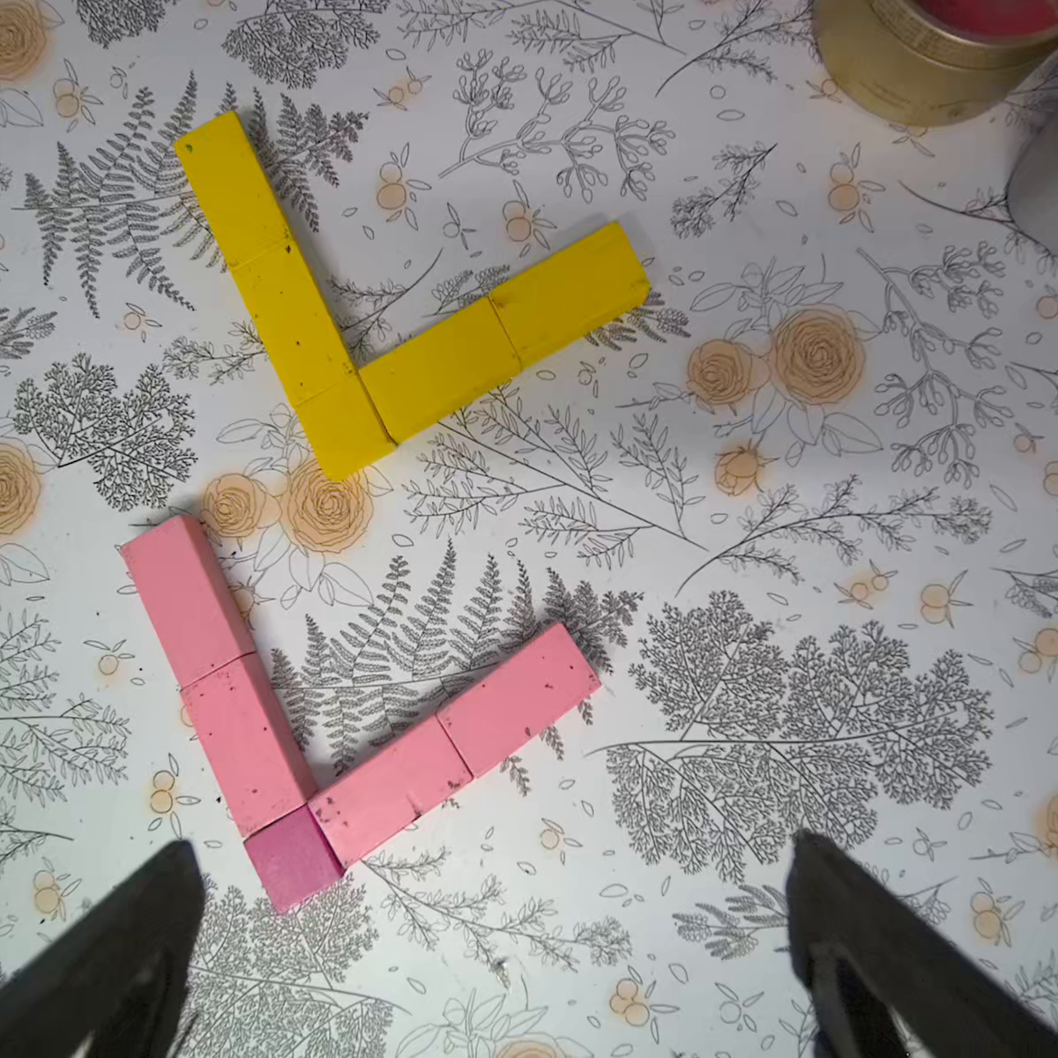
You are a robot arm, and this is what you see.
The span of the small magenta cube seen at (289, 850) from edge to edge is 0.030 meters.
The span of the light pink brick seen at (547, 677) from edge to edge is 0.029 meters.
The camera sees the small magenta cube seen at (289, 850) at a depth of 0.235 meters.
